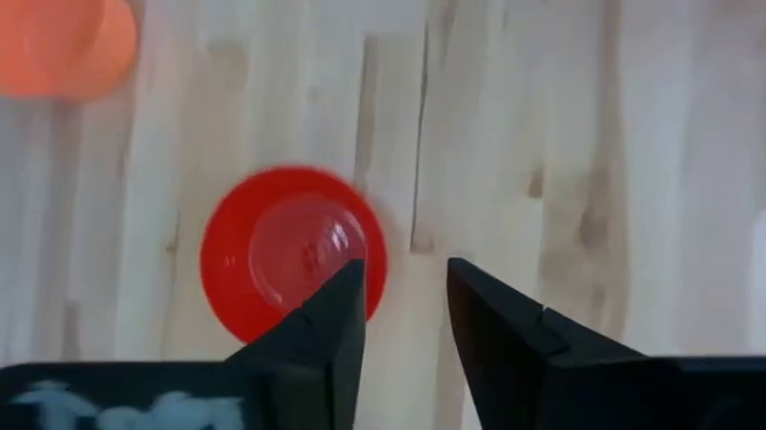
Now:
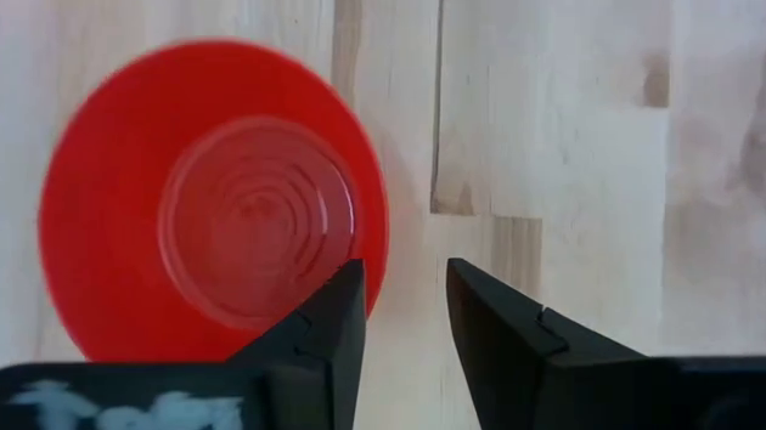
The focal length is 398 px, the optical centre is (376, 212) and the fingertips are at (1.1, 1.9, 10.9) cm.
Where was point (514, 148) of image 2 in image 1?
[458, 217]
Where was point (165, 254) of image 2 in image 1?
[253, 272]
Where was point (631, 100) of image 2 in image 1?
[523, 192]
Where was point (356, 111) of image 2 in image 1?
[367, 193]
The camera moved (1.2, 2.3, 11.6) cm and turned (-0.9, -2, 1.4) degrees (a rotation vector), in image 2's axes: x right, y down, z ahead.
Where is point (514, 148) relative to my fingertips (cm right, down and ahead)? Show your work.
In image 1: (458, 217)
Lens distortion: small
Without the rotation = (458, 217) rotated by (0.9, 2, -1.4) degrees = (473, 209)
Parallax in y = 209 - 148 = 61 px
Pixels from centre = 209 - 212 = -3 px
Depth = (focal length * move down - pixels from centre * move ahead) / parallax = (398 * 2.3 - (-3) * 11.6) / 61 = (915.4 - (-34.8)) / 61 = 950.2 / 61 = 15.6 cm
Right of the camera = (x - centre x) * depth / focal length = (514 - 376) * 15.6 / 398 = 5.4 cm
Down from the camera = (y - centre y) * depth / focal length = (148 - 212) * 15.6 / 398 = -2.5 cm
From the fingertips = (right, down, depth) - fingertips = (5.4, -2.5, 15.6) - (1.1, 1.9, 10.9) = (4.3, -4.4, 4.7) cm
Is that point where the fingertips would close? no
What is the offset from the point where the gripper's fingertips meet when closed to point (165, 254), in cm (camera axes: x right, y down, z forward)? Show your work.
In image 1: (253, 272)
Lens distortion: small
Without the rotation = (253, 272) rotated by (0.9, 2, -1.4) degrees = (270, 268)
Parallax in x = 270 - 165 = 105 px
Pixels from centre = 270 - 376 = -106 px
Depth = (focal length * move right - pixels from centre * move ahead) / parallax = (398 * 1.2 - (-106) * 11.6) / 105 = (477.6 - (-1229.6)) / 105 = 1707.2 / 105 = 16.3 cm
Right of the camera = (x - centre x) * depth / focal length = (165 - 376) * 16.3 / 398 = -8.6 cm
Down from the camera = (y - centre y) * depth / focal length = (254 - 212) * 16.3 / 398 = 1.7 cm
From the fingertips = (right, down, depth) - fingertips = (-8.6, 1.7, 16.3) - (1.1, 1.9, 10.9) = (-9.7, -0.2, 5.4) cm
Is that point where the fingertips would close? no
